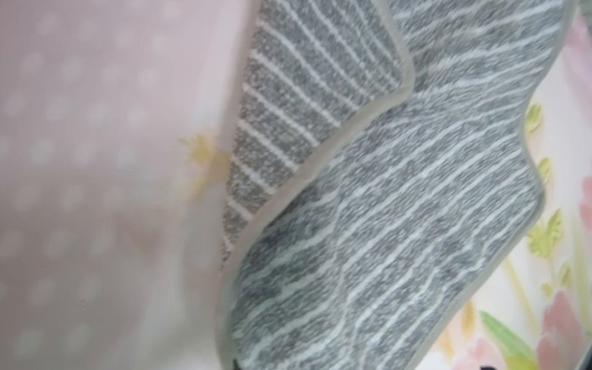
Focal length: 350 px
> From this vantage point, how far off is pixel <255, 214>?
Looks like 0.140m.
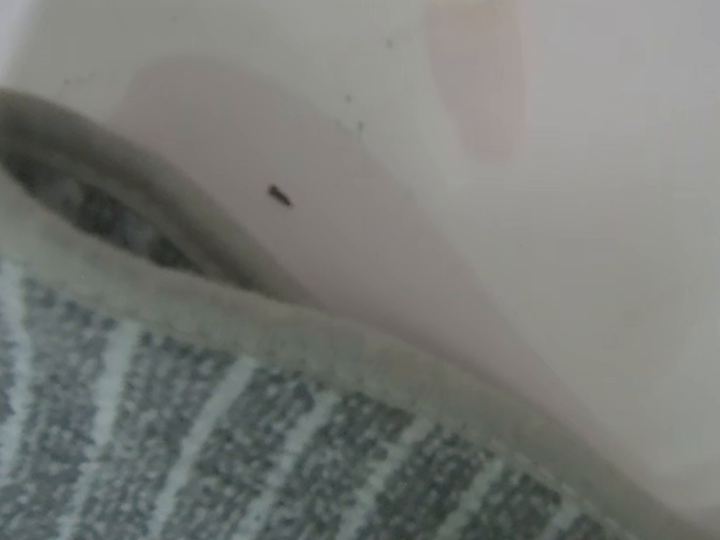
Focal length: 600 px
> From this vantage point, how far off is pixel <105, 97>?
Looks like 0.096m.
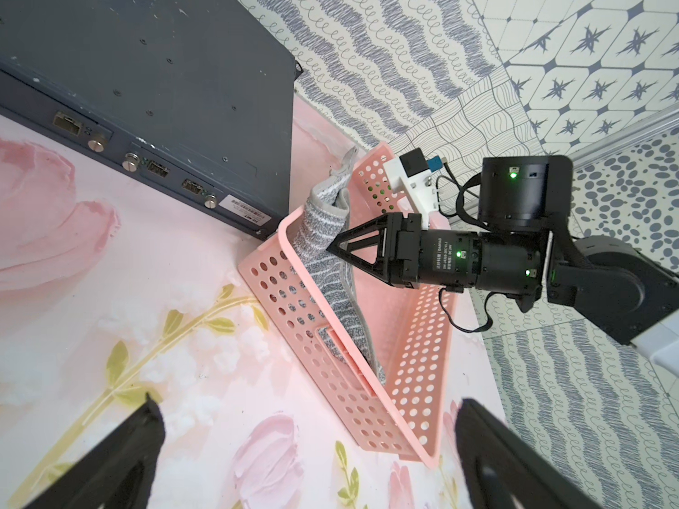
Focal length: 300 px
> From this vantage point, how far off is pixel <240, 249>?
Looks like 0.310m.
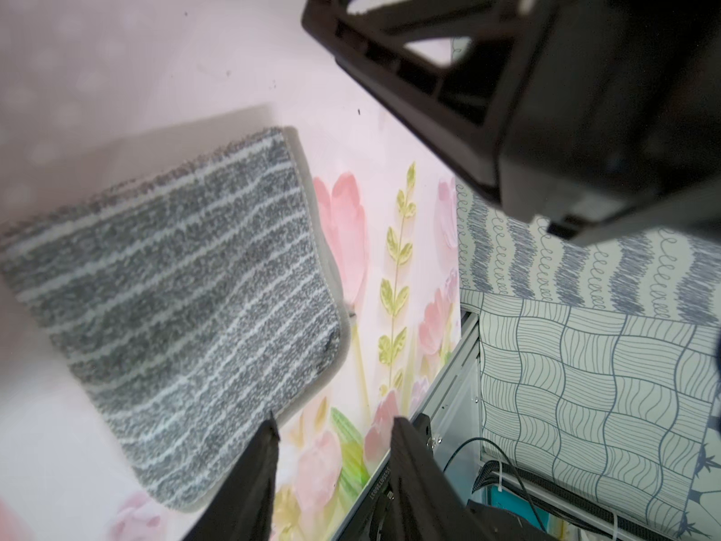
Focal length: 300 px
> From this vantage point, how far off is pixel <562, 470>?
Looks like 0.528m.
